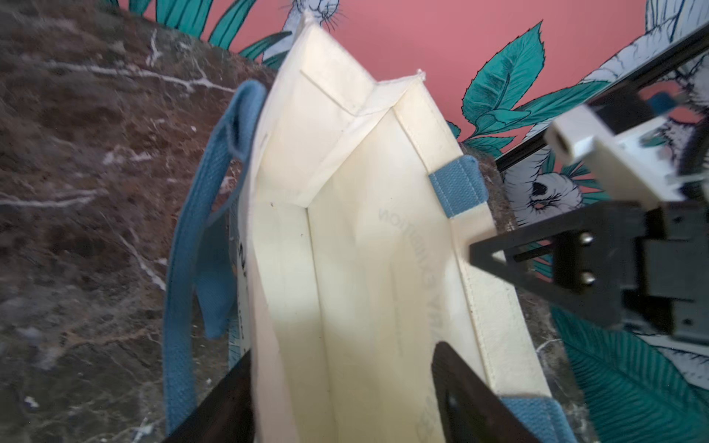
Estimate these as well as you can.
Query: Depth of pixel x=601, y=16 from the viewer (cm)?
Result: 43.5 centimetres
Query: Depth of pixel x=341, y=301 from the viewer (cm)?
Result: 26.3 centimetres
Query: Depth of pixel x=302, y=274 from the viewer (cm)?
Result: 27.9 centimetres
Query: Depth of pixel x=123, y=134 from the viewer (cm)?
Result: 30.0 centimetres
Query: Depth of pixel x=144, y=156 from the viewer (cm)?
Result: 30.1 centimetres
Query: Depth of pixel x=325, y=142 from the viewer (cm)?
Result: 23.1 centimetres
Query: Need depth of pixel x=317, y=133 from the camera. In cm, please.
Result: 22.0 centimetres
